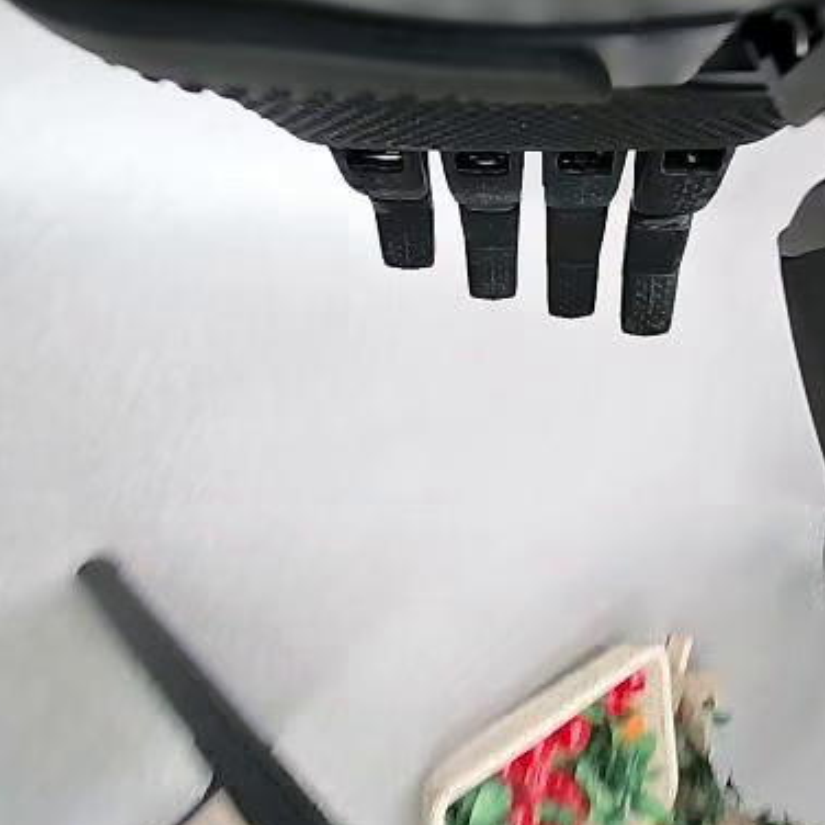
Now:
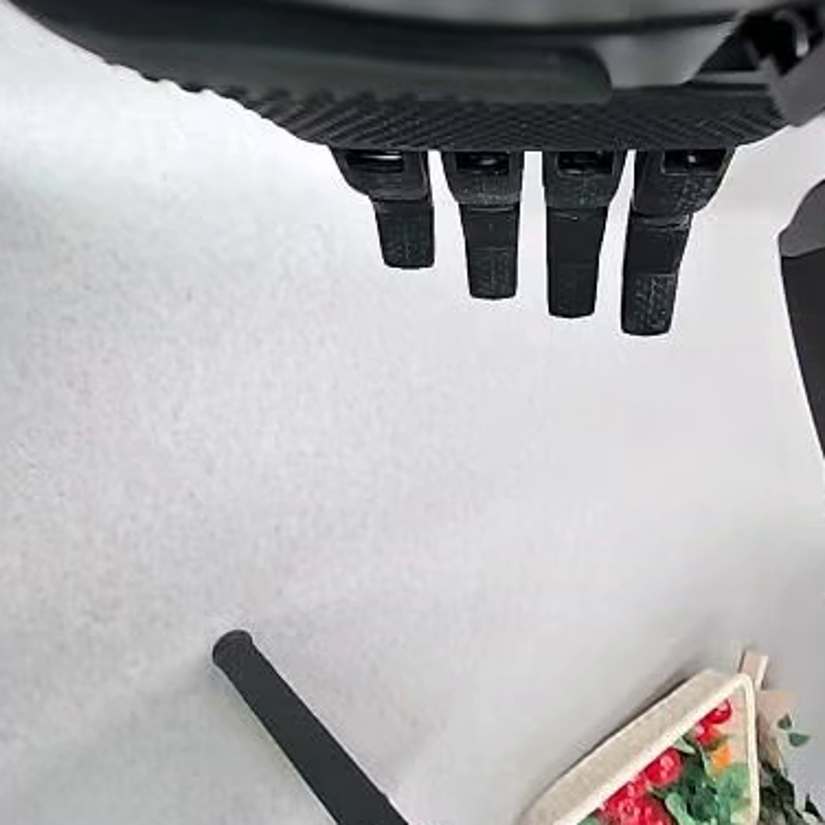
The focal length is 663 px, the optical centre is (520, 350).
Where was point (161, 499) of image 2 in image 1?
[25, 414]
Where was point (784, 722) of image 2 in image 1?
[708, 704]
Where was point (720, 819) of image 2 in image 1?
[630, 788]
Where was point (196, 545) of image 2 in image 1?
[62, 464]
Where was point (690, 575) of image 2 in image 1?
[608, 549]
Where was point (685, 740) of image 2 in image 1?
[596, 709]
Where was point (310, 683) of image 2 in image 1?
[186, 615]
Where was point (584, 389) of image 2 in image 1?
[488, 351]
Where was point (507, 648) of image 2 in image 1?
[406, 602]
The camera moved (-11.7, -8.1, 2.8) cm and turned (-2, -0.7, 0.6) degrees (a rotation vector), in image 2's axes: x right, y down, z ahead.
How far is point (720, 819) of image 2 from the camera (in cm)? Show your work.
In image 1: (630, 788)
Lens distortion: small
Without the rotation = (630, 788) rotated by (2, 0.7, -0.6) degrees = (640, 755)
Parallax in x = 640 − 720 = -80 px
Pixels from centre = 640 − 520 = 120 px
Depth = (focal length × move right − pixels from centre × move ahead) ÷ parallax = (663 × (-11.7) − 120 × 2.8) ÷ (-80) = (-7757.1 − 336) ÷ (-80) = -8093.1 ÷ (-80) = 101.2 cm
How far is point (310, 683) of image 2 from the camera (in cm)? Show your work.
In image 1: (186, 615)
Lens distortion: small
Without the rotation = (186, 615) rotated by (2, 0.7, -0.6) degrees = (203, 590)
Parallax in x = 203 − 310 = -107 px
Pixels from centre = 203 − 520 = -317 px
Depth = (focal length × move right − pixels from centre × move ahead) ÷ parallax = (663 × (-11.7) − (-317) × 2.8) ÷ (-107) = (-7757.1 − (-887.6)) ÷ (-107) = -6869.5 ÷ (-107) = 64.2 cm
